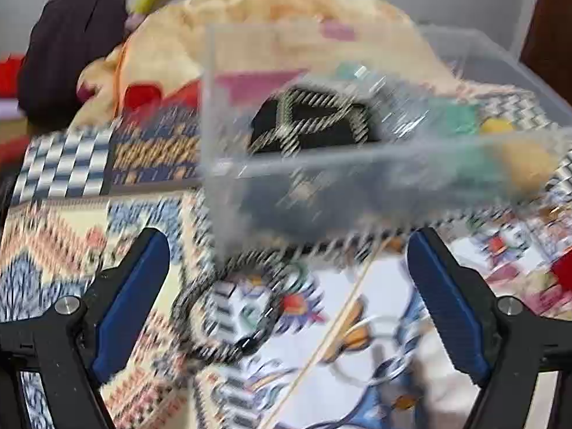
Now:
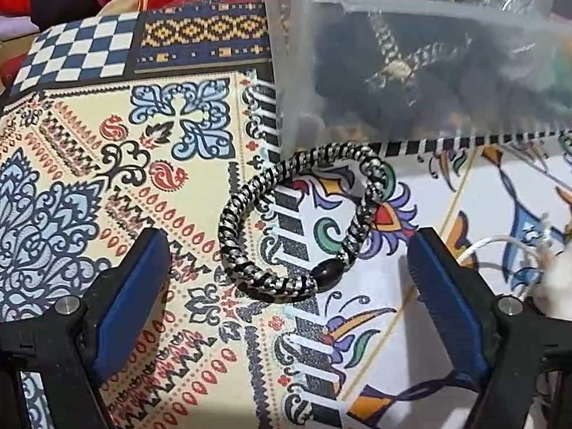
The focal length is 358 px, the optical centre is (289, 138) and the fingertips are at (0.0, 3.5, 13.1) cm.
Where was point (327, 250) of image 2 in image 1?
[248, 328]
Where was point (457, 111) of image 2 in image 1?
[368, 212]
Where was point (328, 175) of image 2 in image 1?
[254, 271]
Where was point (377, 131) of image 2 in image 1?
[294, 236]
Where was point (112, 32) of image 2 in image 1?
[91, 151]
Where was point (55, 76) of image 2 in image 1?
[48, 191]
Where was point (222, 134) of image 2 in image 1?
[175, 244]
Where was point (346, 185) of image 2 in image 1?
[267, 279]
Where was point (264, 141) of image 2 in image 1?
[206, 250]
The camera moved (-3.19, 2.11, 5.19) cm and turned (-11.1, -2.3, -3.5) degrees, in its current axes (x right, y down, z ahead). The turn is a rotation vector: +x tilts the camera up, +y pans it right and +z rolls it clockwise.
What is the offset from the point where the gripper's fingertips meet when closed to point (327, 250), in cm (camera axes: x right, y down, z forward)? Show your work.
Same point in image 1: (248, 328)
Lens distortion: too large to triangulate
Depth ≈ 12.7 cm
Right of the camera = (x - centre x) * depth / focal length = (327 - 289) * 12.7 / 358 = 1.3 cm
Down from the camera = (y - centre y) * depth / focal length = (250 - 138) * 12.7 / 358 = 4.0 cm
Offset = (right, down, depth) - fingertips = (1.3, 4.0, 12.7) - (0.0, 3.5, 13.1) = (1.3, 0.5, -0.4) cm
If I closed now, would that point be between the fingertips? yes
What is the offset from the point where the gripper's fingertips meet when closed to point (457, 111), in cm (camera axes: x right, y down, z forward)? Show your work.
Same point in image 1: (368, 212)
Lens distortion: too large to triangulate
Depth ≈ 14.6 cm
Right of the camera ≈ 7.5 cm
Down from the camera ≈ -1.2 cm
Offset = (right, down, depth) - fingertips = (7.5, -1.2, 14.6) - (0.0, 3.5, 13.1) = (7.5, -4.7, 1.5) cm
If I closed now, would that point be between the fingertips? no
